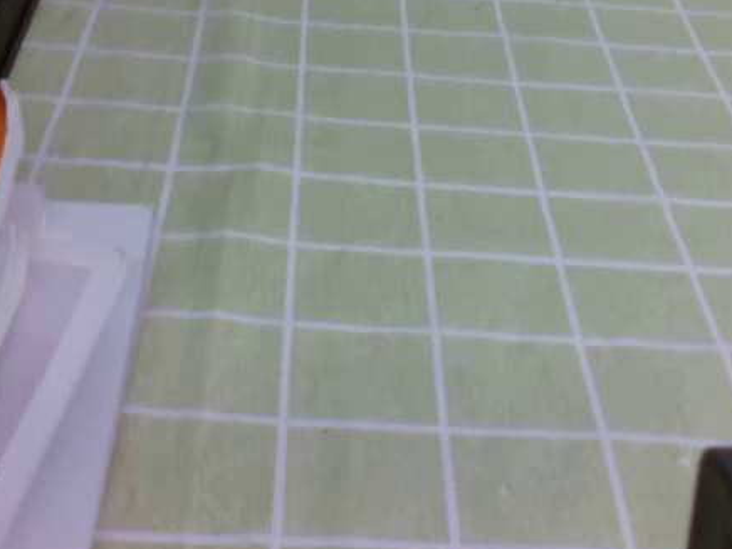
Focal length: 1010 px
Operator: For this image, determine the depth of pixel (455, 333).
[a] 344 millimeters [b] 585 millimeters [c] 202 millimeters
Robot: [a] 344 millimeters
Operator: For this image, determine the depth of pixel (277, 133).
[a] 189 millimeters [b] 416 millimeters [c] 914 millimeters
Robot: [b] 416 millimeters
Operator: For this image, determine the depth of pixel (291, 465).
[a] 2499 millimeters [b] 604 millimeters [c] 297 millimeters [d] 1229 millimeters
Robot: [c] 297 millimeters
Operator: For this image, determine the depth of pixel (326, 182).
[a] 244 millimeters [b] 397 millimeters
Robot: [b] 397 millimeters
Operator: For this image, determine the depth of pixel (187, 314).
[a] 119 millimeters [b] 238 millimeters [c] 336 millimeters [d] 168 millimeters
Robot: [c] 336 millimeters
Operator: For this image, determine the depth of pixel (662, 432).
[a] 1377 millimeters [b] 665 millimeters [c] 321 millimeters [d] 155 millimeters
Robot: [c] 321 millimeters
